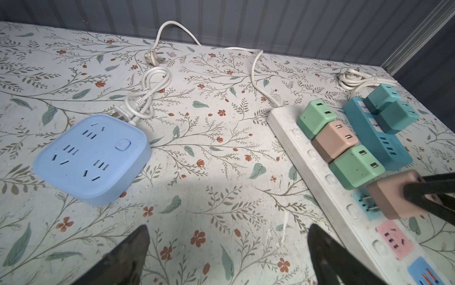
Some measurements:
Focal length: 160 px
(1) To get my fingers lined up with the blue socket block @ 383,144, which way and how far do I move sideways, in cm? Positive means right.
Solution: 28.9
(2) How far is it, along the gripper's heading, from the fingertips to the white power strip, in cm?
Solution: 5.6
(3) how far is the light-blue square socket block @ 90,163 in front of gripper along the direction its pointing
Use cm.
Solution: 9.5
